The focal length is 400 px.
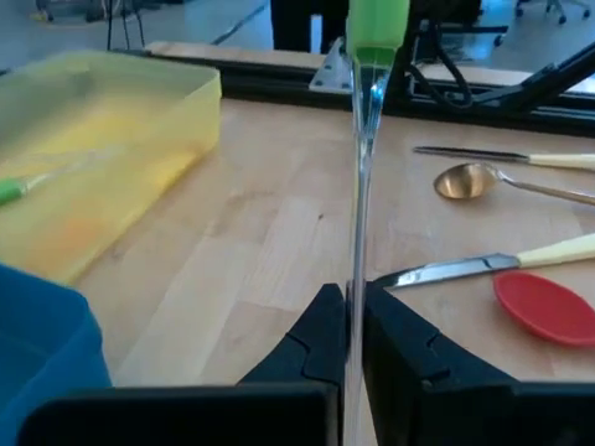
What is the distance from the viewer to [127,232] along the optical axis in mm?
305

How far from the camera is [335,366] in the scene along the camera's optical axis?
6.3 centimetres

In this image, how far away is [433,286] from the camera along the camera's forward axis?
0.260m

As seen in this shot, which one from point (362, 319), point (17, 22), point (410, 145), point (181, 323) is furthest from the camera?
point (17, 22)

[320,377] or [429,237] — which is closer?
[320,377]

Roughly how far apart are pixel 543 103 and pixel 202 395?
0.500 metres

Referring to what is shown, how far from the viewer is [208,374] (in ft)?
0.709

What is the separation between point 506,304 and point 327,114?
28.9cm

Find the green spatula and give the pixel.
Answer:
[360,186]

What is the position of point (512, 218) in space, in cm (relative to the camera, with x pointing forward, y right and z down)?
(31.0, 16.9, -0.3)

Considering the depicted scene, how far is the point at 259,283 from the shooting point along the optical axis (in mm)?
265

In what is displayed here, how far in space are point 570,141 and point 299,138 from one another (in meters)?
0.274

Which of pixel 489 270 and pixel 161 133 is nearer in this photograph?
pixel 489 270

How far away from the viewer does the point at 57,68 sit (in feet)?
1.371

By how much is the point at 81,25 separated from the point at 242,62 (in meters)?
3.978

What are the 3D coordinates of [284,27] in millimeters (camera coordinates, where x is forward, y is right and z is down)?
(774, -25, -375)

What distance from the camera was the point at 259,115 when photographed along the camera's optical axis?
1.468 feet

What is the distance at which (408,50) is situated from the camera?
42.5 cm
